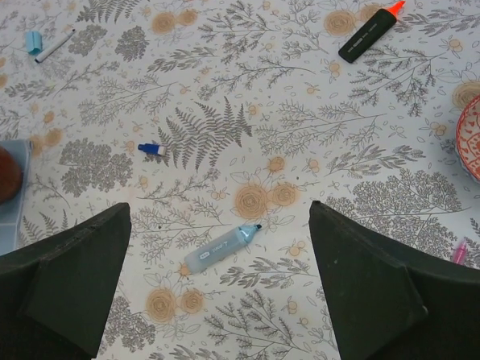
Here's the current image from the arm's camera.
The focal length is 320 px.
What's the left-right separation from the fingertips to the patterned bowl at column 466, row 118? Right: 24.5 centimetres
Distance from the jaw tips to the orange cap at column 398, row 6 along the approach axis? 32.7 centimetres
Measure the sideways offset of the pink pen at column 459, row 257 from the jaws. Right: 24.7 centimetres
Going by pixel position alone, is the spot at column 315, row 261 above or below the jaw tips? Below
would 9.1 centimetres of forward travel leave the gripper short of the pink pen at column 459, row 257 No
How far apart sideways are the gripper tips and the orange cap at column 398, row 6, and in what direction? Right: 21.9 centimetres
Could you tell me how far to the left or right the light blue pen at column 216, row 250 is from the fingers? Left: 0.7 centimetres
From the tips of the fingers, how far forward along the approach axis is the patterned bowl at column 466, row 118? 16.0 centimetres
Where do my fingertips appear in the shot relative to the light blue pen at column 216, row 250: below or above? Above
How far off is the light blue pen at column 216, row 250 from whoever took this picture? 37.6 centimetres
